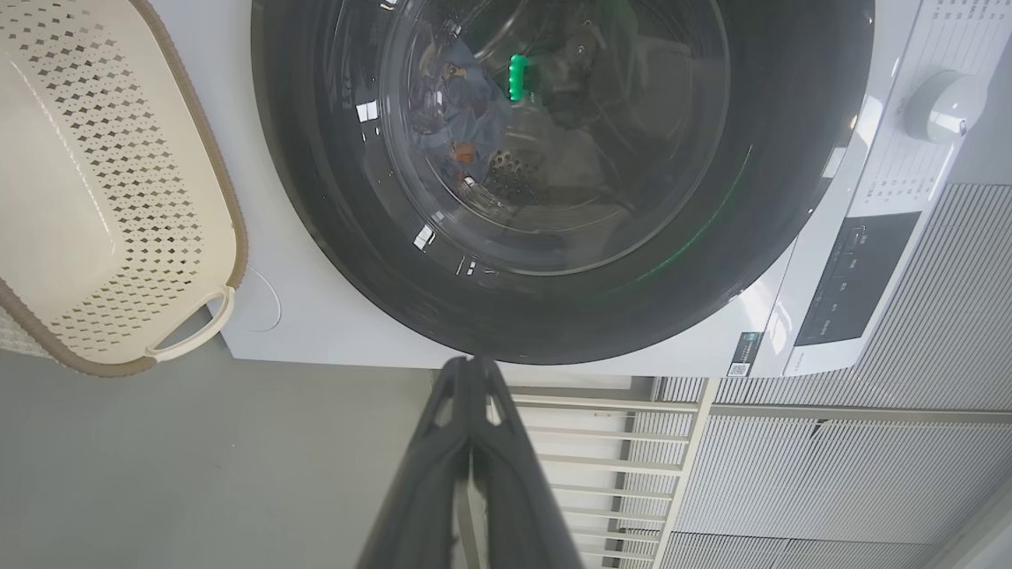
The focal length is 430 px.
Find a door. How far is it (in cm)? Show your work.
Location: (341, 205)
Edges: (278, 174), (822, 174)
Size in pixels = 822 - 278 = 544 px
True size ≈ 44.6 cm
Depth = focal length × true size / size in pixels = 430 × 44.6 / 544 = 35.3 cm
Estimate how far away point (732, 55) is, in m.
0.323
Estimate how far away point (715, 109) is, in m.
0.350
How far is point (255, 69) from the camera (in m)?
0.348
